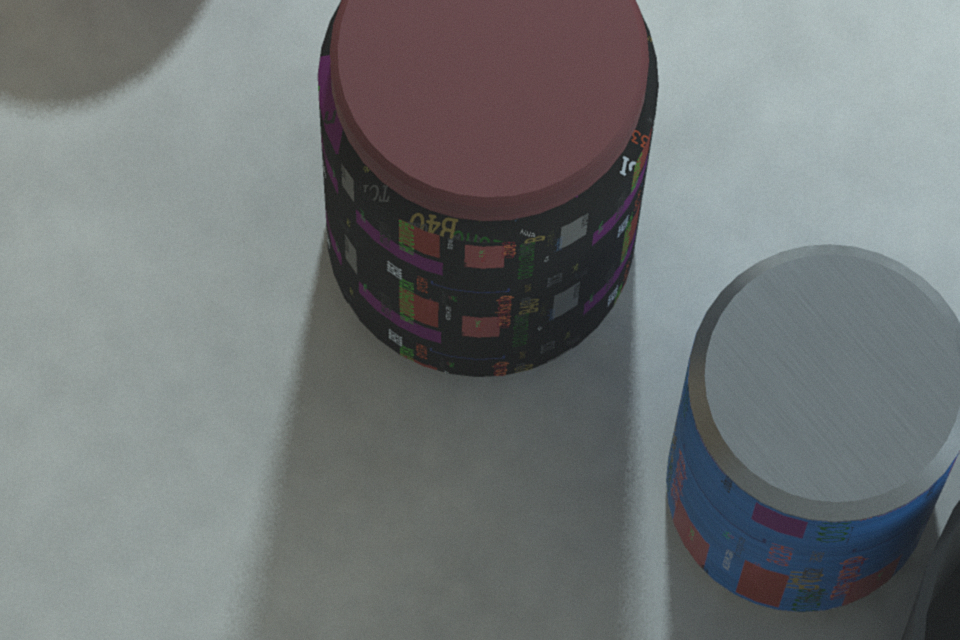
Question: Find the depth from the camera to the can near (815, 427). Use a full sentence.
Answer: From the viewpoint of this photo, the can near (815, 427) is 1.13 m away.

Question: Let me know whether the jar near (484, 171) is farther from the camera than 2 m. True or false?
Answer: false

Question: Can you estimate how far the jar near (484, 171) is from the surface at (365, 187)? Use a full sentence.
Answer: The actual distance between the surface at (365, 187) and the jar near (484, 171) is close to 0.04 m.

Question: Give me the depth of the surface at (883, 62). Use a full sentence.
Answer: As far as I can tell, the surface at (883, 62) is 1.27 m from the camera.

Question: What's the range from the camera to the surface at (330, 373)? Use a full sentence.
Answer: The image puts the surface at (330, 373) at a depth of 1.24 m.

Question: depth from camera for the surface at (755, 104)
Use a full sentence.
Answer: In camera coordinates, the surface at (755, 104) has a depth of 1.27 m.

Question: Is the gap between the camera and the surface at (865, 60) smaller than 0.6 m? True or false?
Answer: false

